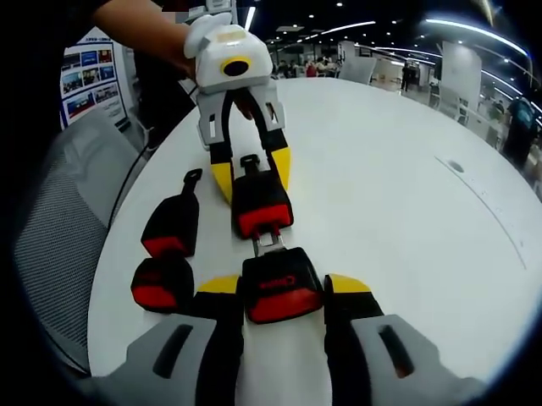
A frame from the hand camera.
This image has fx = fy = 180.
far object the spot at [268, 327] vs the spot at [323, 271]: the spot at [323, 271]
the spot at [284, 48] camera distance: 4.421 m
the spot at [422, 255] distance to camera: 0.120 m
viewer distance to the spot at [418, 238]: 0.134 m
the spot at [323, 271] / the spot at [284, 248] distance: 0.037 m
